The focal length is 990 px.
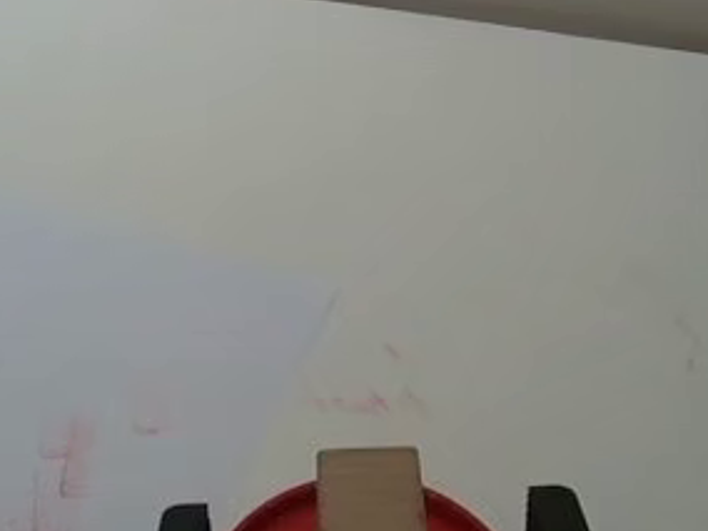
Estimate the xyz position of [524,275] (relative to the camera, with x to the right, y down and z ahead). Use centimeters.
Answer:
(4.8, 0.3, 27.7)

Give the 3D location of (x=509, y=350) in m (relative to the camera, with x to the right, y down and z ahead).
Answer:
(0.040, 0.022, 0.256)

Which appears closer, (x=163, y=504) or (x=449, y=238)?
(x=163, y=504)

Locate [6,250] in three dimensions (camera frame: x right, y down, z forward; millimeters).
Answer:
(-97, -4, 272)

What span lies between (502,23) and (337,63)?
7.3 cm

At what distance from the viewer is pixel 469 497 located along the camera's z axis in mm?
221

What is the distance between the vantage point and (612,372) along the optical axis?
0.828ft

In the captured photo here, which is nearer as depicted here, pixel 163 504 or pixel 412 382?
pixel 163 504

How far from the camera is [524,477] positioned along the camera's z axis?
0.743 ft

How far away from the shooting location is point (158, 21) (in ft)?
1.184

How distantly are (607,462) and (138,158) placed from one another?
167 mm

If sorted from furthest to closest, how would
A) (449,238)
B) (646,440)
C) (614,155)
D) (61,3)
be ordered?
(61,3) → (614,155) → (449,238) → (646,440)

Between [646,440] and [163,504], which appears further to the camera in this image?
[646,440]

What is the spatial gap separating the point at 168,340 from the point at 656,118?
0.606 feet

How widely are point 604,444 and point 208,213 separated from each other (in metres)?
0.130

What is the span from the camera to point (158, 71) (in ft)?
1.112

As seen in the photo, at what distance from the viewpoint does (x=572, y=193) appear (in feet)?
1.000

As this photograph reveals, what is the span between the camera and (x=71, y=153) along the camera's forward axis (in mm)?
305

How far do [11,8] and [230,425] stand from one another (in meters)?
0.213

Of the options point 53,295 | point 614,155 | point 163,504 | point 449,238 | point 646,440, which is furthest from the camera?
point 614,155

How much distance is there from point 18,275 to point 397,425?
0.111 m

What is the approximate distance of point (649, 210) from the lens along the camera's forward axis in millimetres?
301

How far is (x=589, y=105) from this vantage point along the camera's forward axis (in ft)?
1.103
